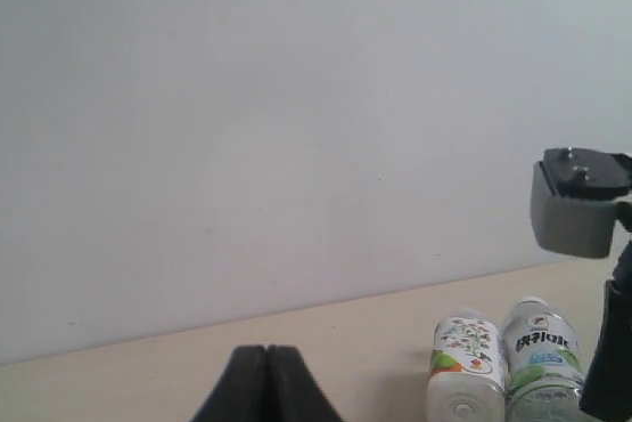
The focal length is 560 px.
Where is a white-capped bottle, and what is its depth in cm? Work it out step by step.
Position in the image: (466, 390)
Endpoints: (431, 375), (505, 375)
Apparent size = 505 - 431 = 74 px
Real size: about 6.0 cm
Depth = focal length * real size / apparent size = 560 * 6.0 / 74 = 45.4 cm
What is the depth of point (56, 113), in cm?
60.3
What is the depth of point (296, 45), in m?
0.65
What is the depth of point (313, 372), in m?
0.61
